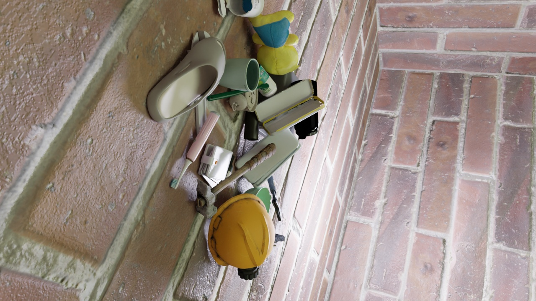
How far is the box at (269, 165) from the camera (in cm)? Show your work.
Edge pixels: (244, 177), (293, 133)
Physical size parallel to the image plane: about 20.9 cm
Apparent size = sqrt((293 - 244)^2 + (177 - 133)^2) = 66 px
Focal length: about 380 px
Depth = focal length * physical size / apparent size = 380 * 20.9 / 66 = 120.3 cm
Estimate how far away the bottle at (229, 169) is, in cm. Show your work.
Edge pixels: (234, 155), (220, 184)
Physical size parallel to the image plane: about 9.4 cm
Apparent size = sqrt((234 - 220)^2 + (184 - 155)^2) = 32 px
Depth = focal length * physical size / apparent size = 380 * 9.4 / 32 = 111.6 cm
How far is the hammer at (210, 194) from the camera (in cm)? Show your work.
Edge pixels: (273, 143), (203, 215)
Physical size parallel to the image plane: about 28.2 cm
Apparent size = sqrt((273 - 203)^2 + (215 - 143)^2) = 100 px
Depth = focal length * physical size / apparent size = 380 * 28.2 / 100 = 107.2 cm
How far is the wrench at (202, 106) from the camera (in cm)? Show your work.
Edge pixels: (201, 31), (196, 133)
Physical size parallel to the image plane: about 25.6 cm
Apparent size = sqrt((201 - 196)^2 + (133 - 31)^2) = 102 px
Depth = focal length * physical size / apparent size = 380 * 25.6 / 102 = 95.4 cm
